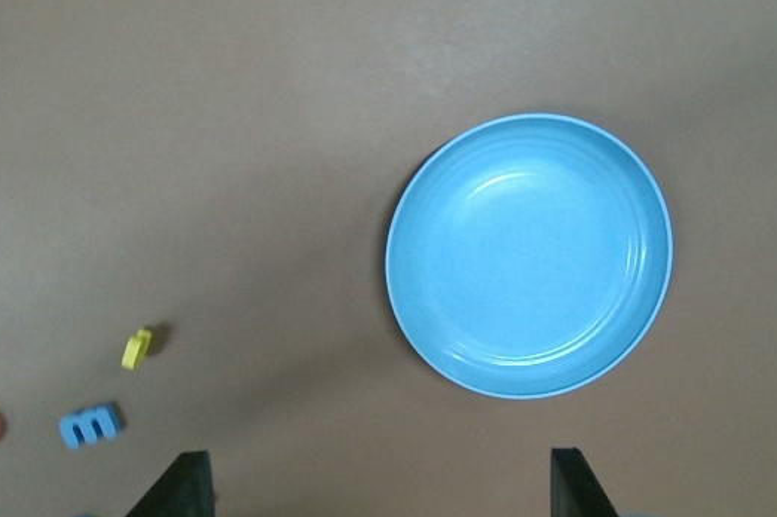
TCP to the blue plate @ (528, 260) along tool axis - 9.9 inches
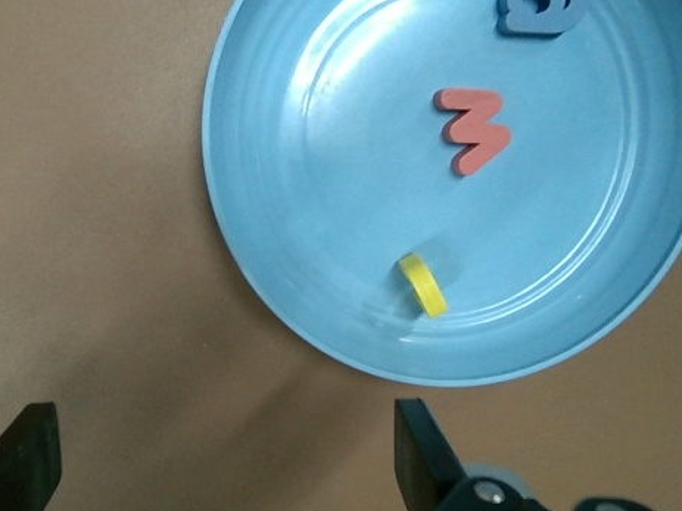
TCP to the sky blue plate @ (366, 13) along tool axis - 3.1 inches
